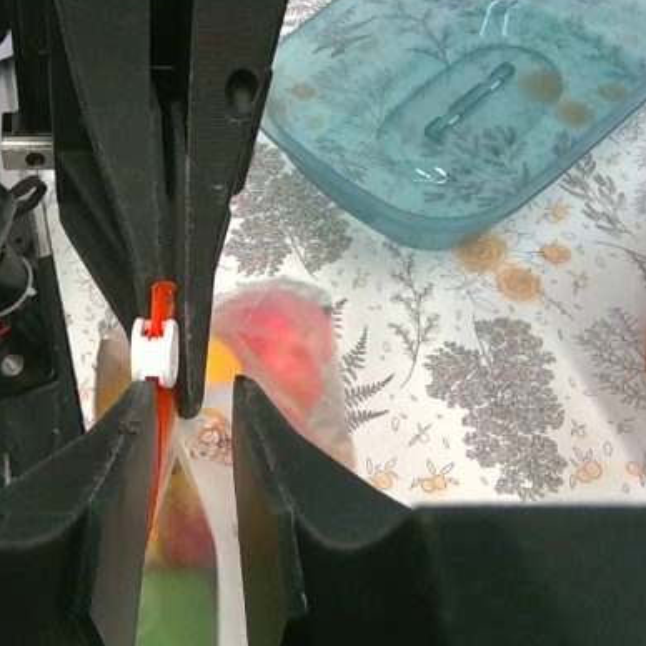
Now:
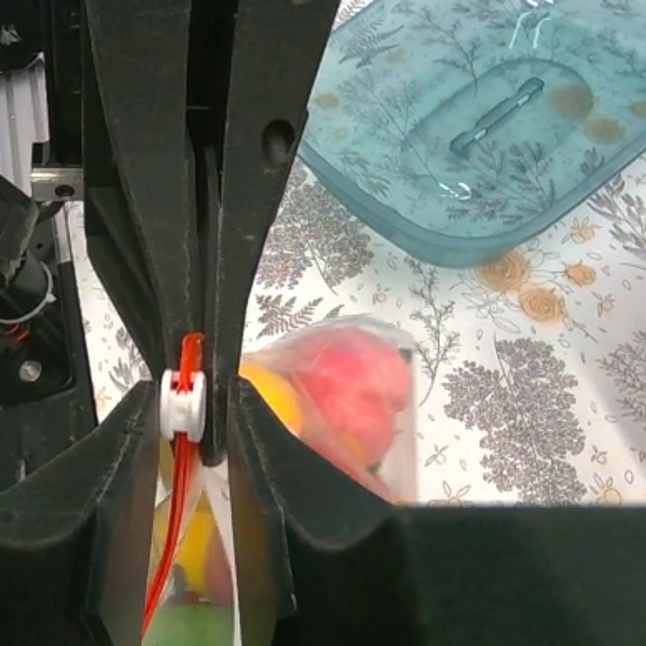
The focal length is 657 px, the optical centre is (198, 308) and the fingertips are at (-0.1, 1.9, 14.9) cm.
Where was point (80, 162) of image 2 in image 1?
[50, 128]
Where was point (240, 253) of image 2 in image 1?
[208, 203]
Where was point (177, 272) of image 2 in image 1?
[146, 222]
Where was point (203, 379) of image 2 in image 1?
[175, 327]
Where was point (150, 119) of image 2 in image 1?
[115, 70]
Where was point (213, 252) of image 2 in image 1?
[182, 203]
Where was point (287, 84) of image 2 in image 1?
[248, 33]
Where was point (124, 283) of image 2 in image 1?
[96, 244]
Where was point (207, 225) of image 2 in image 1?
[175, 180]
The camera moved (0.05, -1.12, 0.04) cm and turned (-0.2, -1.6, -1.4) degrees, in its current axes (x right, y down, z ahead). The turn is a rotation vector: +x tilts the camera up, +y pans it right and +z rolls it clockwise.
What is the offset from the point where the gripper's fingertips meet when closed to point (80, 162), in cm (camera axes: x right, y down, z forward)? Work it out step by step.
In image 1: (50, 128)
Lens distortion: small
Without the rotation = (50, 128) rotated by (0.2, 1.6, 1.4) degrees = (73, 123)
Shift in y = 123 - 162 = -39 px
Pixels from centre = 123 - 308 = -185 px
Depth = (focal length · move down - pixels from centre · move ahead) / shift = (657 · (-1.12) - (-185) · 0.04) / (-39) = (-735.84 - (-7.4)) / (-39) = -728.44 / (-39) = 18.7 cm
Right of the camera = (x - centre x) · depth / focal length = (80 - 198) · 18.7 / 657 = -3.4 cm
Down from the camera = (y - centre y) · depth / focal length = (162 - 308) · 18.7 / 657 = -4.2 cm
Offset = (right, down, depth) - fingertips = (-3.4, -4.2, 18.7) - (-0.1, 1.9, 14.9) = (-3.3, -6.1, 3.8) cm
If I closed now, would that point be between the fingertips? no
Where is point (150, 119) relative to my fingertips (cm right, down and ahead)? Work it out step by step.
In image 1: (115, 70)
Lens distortion: small
Without the rotation = (115, 70) rotated by (0.2, 1.6, 1.4) degrees = (139, 66)
Shift in y = 66 - 119 = -53 px
Pixels from centre = 66 - 308 = -242 px
Depth = (focal length · move down - pixels from centre · move ahead) / shift = (657 · (-1.12) - (-242) · 0.04) / (-53) = (-735.84 - (-9.68)) / (-53) = -726.16 / (-53) = 13.7 cm
Right of the camera = (x - centre x) · depth / focal length = (150 - 198) · 13.7 / 657 = -1.0 cm
Down from the camera = (y - centre y) · depth / focal length = (119 - 308) · 13.7 / 657 = -3.9 cm
Offset = (right, down, depth) - fingertips = (-1.0, -3.9, 13.7) - (-0.1, 1.9, 14.9) = (-0.9, -5.8, -1.2) cm
If I closed now, would that point be between the fingertips? no
